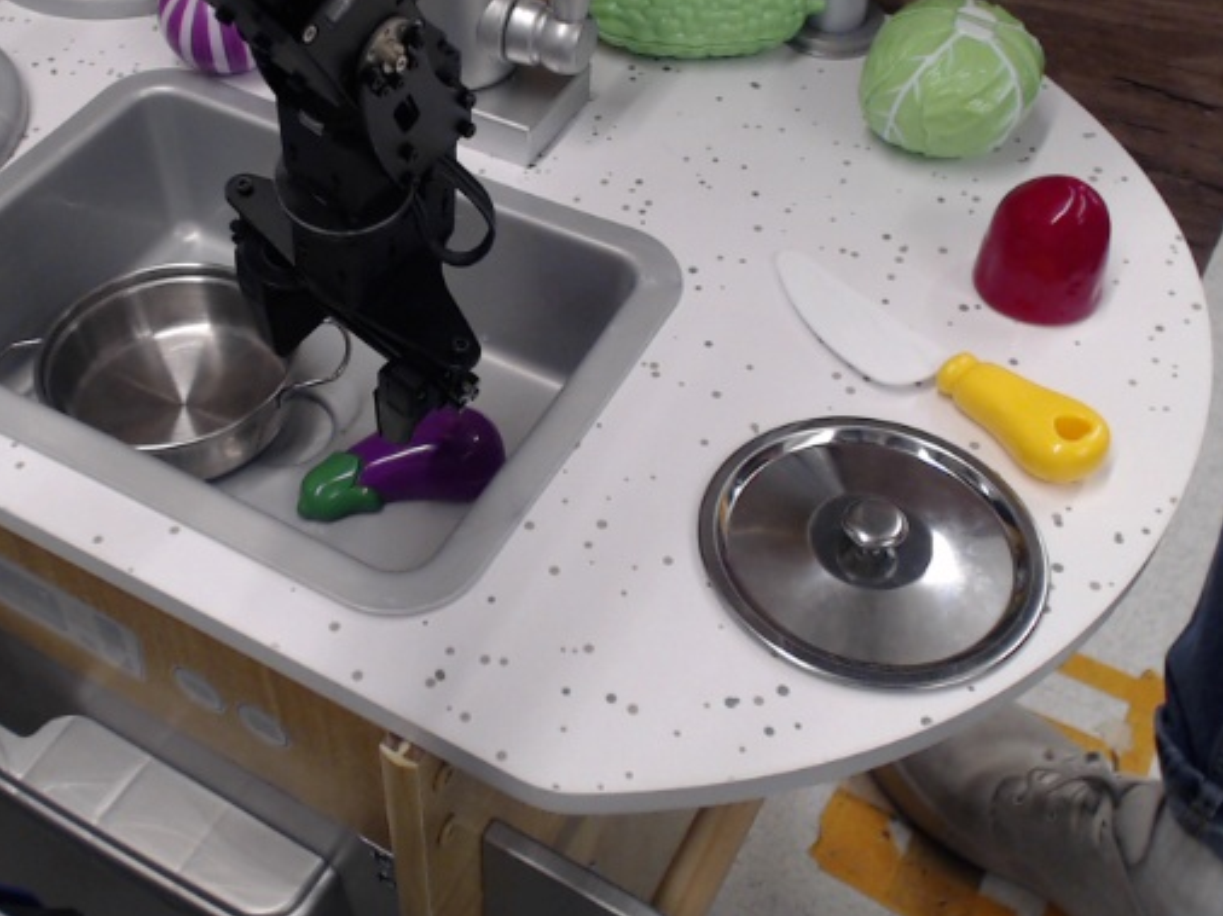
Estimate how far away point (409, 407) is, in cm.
45.7
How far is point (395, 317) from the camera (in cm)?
44.5
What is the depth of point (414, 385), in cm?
45.0
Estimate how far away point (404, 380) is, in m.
0.45
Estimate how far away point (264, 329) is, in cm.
50.0
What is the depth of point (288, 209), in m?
0.41
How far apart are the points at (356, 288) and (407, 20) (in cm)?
10.4
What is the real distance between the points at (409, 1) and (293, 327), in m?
0.18
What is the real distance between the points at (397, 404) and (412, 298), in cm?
3.5
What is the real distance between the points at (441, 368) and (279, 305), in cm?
6.9
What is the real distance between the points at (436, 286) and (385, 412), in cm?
4.8
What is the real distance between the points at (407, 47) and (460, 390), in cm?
12.8
